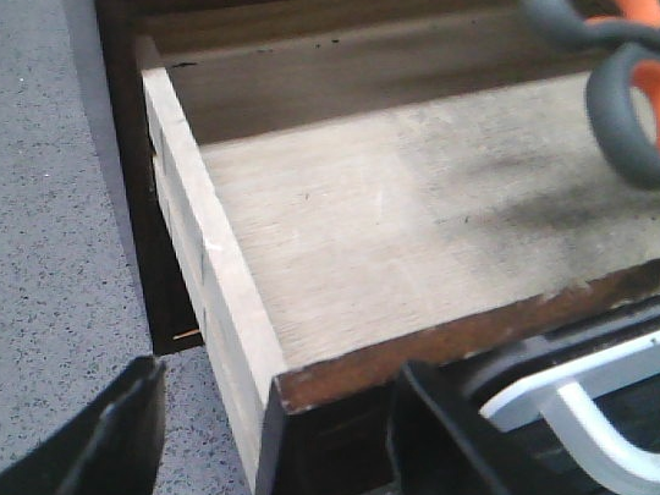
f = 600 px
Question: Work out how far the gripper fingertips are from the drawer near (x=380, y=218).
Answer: Around 0.154m

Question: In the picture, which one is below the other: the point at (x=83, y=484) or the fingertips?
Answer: The point at (x=83, y=484)

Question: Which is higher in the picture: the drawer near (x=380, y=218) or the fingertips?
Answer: The drawer near (x=380, y=218)

